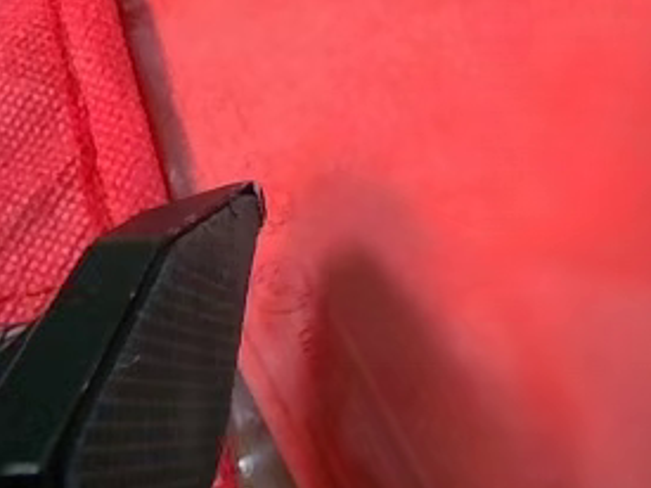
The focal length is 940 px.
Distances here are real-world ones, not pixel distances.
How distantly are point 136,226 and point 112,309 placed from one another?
1.7 cm

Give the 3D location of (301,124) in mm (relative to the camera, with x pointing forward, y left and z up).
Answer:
(120, 3, 15)

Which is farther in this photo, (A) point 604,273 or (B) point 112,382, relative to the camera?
(A) point 604,273

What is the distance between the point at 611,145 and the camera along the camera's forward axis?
105 millimetres

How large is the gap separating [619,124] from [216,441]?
5.6cm

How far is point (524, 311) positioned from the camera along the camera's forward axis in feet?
0.338

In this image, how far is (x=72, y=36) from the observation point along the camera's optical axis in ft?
0.445

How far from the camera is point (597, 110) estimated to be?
10.7 centimetres

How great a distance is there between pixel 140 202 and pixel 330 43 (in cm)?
3.2

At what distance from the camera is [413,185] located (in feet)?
0.364

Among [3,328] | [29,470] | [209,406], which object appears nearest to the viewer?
[29,470]

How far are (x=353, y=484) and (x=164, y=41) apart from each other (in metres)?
0.067

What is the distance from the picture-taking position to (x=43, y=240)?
12.4cm

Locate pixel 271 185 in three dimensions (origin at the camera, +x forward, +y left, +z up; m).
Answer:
(0.120, 0.007, 0.007)

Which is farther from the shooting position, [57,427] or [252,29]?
[252,29]

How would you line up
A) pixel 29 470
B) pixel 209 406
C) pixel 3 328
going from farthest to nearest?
1. pixel 3 328
2. pixel 209 406
3. pixel 29 470

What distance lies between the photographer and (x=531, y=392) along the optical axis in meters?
0.104

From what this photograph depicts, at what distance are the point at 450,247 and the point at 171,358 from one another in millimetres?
40

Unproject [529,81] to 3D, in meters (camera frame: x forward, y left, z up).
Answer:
(0.111, -0.025, 0.020)

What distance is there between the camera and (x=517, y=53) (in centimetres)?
11.3

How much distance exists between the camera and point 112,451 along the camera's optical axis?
70 mm

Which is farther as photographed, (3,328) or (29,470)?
(3,328)

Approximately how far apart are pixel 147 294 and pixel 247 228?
2.6 cm
